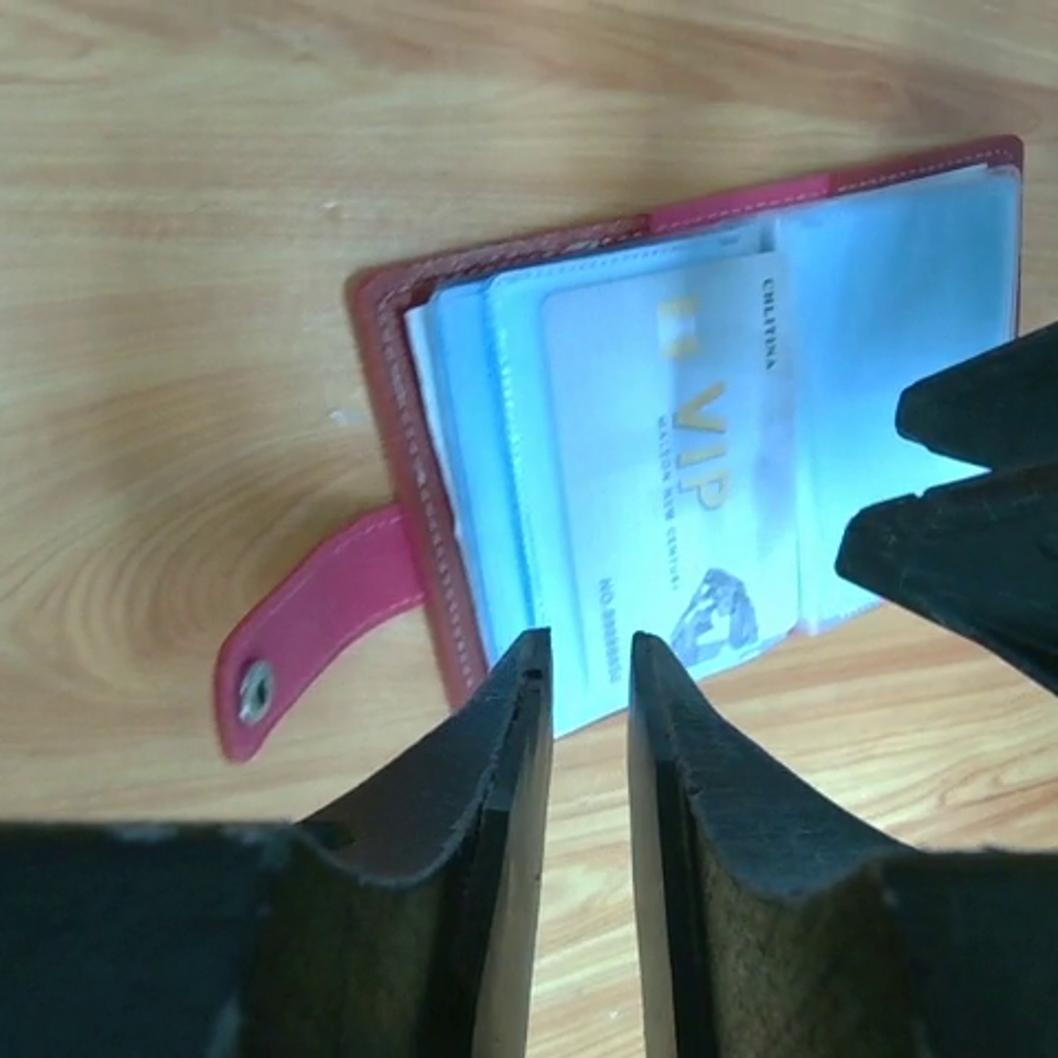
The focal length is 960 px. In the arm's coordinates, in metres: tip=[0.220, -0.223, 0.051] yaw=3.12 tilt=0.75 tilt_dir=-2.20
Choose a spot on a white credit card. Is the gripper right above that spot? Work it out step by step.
White credit card: pixel (666, 342)
Spot straight below the gripper: (492, 578)
Offset right in the picture ≈ 0.036 m
Offset up in the picture ≈ 0.044 m
Picture right, in the arm's axes = (cos(yaw), sin(yaw)) = (cos(3.12), sin(3.12)) = (-1.000, 0.022)
Picture up, in the arm's axes = (-sin(yaw), cos(yaw)) = (-0.022, -1.000)
Move = offset right × picture right + offset up × picture up = 0.036 × (-1.000, 0.022) + 0.044 × (-0.022, -1.000) = (-0.037, -0.043) m
Goal = tip + move = (0.220, -0.223) + (-0.037, -0.043) = (0.183, -0.266) m
Distance to move = √((-0.037)² + (-0.043)²) = 0.057 m
Lined up (within 0.02 m)? 0.057 ≥ 0.02, so no
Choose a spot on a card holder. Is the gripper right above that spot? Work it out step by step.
Card holder: pixel (900, 263)
Spot straight below the gripper: (492, 578)
Offset right in the picture ≈ 0.094 m
Offset up in the picture ≈ 0.059 m
Picture right, in the arm's axes = (cos(yaw), sin(yaw)) = (cos(3.12), sin(3.12)) = (-1.000, 0.022)
Picture up, in the arm's axes = (-sin(yaw), cos(yaw)) = (-0.022, -1.000)
Move = offset right × picture right + offset up × picture up = 0.094 × (-1.000, 0.022) + 0.059 × (-0.022, -1.000) = (-0.095, -0.057) m
Goal = tip + move = (0.220, -0.223) + (-0.095, -0.057) = (0.125, -0.280) m
Distance to move = √((-0.095)² + (-0.057)²) = 0.111 m
Lined up (within 0.02 m)? 0.111 ≥ 0.02, so no
